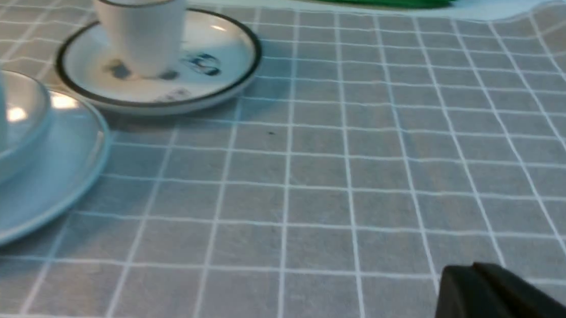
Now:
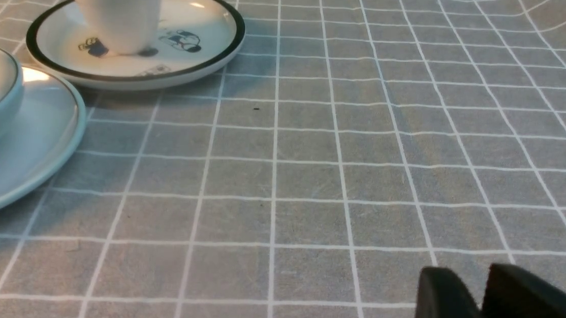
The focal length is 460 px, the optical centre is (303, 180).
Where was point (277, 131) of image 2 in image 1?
[290, 156]
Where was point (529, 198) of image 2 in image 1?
[531, 227]
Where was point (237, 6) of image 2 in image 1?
[256, 27]
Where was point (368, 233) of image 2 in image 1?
[374, 259]
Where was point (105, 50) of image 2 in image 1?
[128, 72]
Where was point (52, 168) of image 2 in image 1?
[78, 193]
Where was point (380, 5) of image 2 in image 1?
[395, 26]
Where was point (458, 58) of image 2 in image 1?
[469, 83]
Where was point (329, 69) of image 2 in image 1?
[342, 93]
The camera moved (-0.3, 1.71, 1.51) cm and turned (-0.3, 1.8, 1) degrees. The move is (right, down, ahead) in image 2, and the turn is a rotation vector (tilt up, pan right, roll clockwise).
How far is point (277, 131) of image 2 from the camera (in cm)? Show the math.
Match in image 1: (290, 156)
Lens distortion: small
Without the rotation = (290, 156) rotated by (0.3, -1.8, -1) degrees = (275, 154)
Shift in y = 154 − 131 = 23 px
Pixels from centre = 154 − 180 = -26 px
Depth = (focal length × move down − pixels from centre × move ahead) ÷ shift = (460 × 1.71 − (-26) × 1.51) ÷ 23 = (786.6 − (-39.26)) ÷ 23 = 825.86 ÷ 23 = 35.9 cm
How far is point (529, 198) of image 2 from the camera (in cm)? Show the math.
Match in image 1: (531, 227)
Lens distortion: small
Without the rotation = (531, 227) rotated by (0.3, -1.8, -1) degrees = (514, 220)
Shift in y = 220 − 198 = 22 px
Pixels from centre = 220 − 180 = 40 px
Depth = (focal length × move down − pixels from centre × move ahead) ÷ shift = (460 × 1.71 − 40 × 1.51) ÷ 22 = (786.6 − 60.4) ÷ 22 = 726.2 ÷ 22 = 33.0 cm
